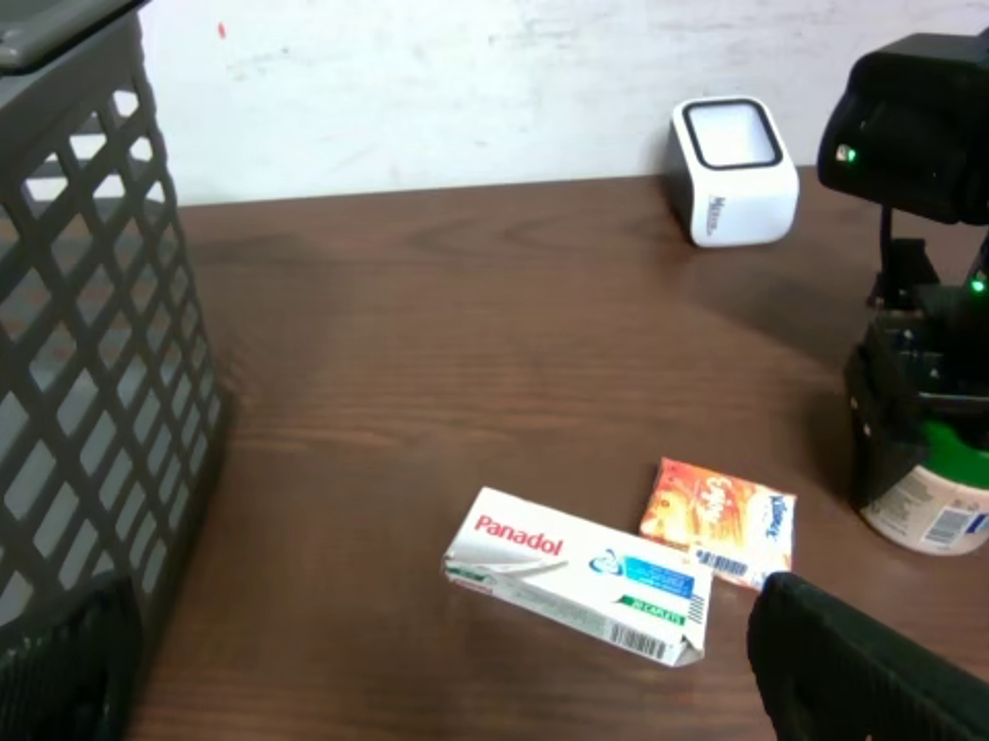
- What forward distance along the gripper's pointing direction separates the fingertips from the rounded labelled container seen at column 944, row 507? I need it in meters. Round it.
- Estimated 0.19 m.
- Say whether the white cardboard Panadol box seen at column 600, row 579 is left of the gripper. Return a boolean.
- false
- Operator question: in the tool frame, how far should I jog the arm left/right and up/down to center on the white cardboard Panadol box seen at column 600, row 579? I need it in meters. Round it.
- It's 0.08 m to the right and 0.17 m down.
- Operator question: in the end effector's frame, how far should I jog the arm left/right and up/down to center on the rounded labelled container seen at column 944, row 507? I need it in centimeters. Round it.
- To center the rounded labelled container seen at column 944, row 507 on the tool axis, the gripper moves 25 cm to the right and 13 cm down.
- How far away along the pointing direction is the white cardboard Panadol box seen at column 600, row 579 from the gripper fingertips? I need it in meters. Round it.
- 0.18 m more.
